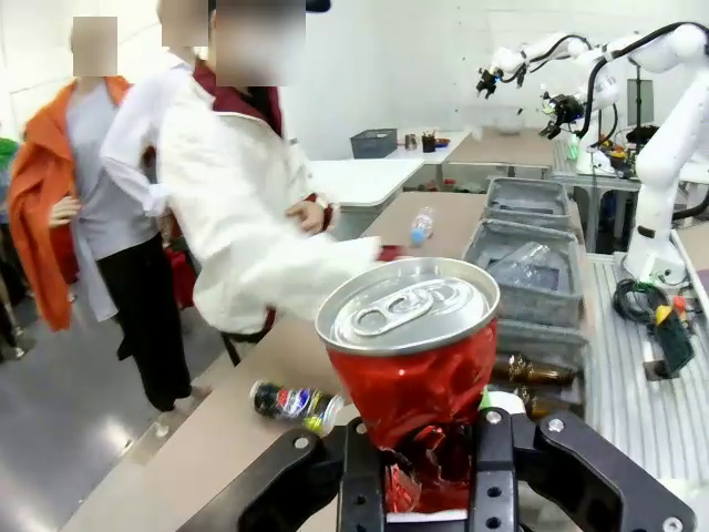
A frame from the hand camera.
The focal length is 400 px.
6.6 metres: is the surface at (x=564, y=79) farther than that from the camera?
no
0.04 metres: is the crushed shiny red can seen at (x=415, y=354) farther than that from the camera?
yes
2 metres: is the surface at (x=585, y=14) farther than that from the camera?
yes
